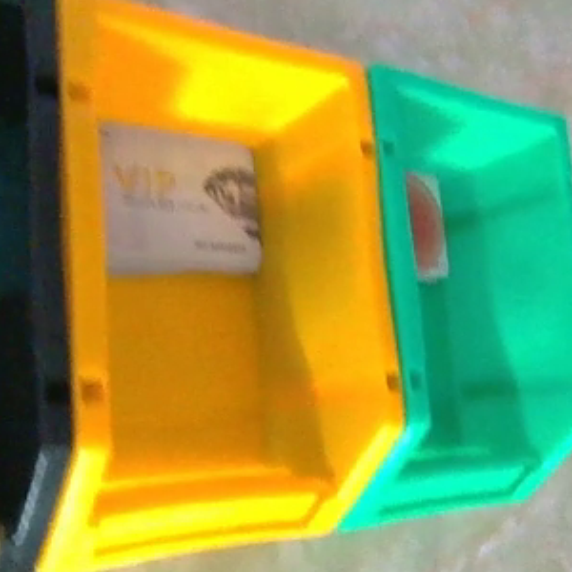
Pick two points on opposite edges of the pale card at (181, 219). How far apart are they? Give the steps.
True span ≈ 5.9 cm
Edges: (180, 133), (183, 274)
Apparent span = √((183 - 180)² + (274 - 133)²) = 141 px
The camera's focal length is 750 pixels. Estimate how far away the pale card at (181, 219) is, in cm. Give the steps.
Depth = focal length × true span / apparent span = 750 × 5.9 / 141 = 31.4 cm
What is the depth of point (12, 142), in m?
0.226
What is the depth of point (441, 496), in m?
0.333
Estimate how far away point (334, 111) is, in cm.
28.8
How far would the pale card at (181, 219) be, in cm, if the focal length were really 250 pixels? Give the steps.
Depth = focal length × true span / apparent span = 250 × 5.9 / 141 = 10.5 cm
